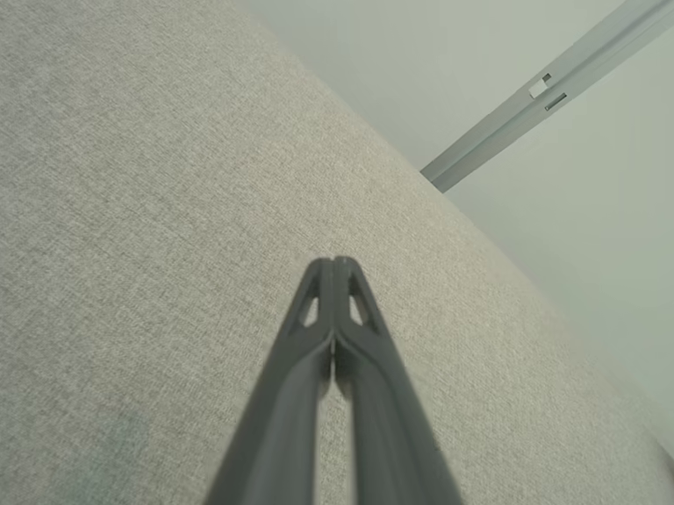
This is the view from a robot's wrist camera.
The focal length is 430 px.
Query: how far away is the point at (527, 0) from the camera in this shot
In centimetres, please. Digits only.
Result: 56.2
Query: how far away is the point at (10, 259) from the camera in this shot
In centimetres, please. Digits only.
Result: 13.9
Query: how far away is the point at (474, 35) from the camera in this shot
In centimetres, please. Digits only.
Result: 60.3
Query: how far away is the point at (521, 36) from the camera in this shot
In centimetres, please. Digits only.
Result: 59.3
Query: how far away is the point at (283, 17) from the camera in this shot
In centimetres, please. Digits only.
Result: 64.1
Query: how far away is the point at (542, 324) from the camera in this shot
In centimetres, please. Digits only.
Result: 41.1
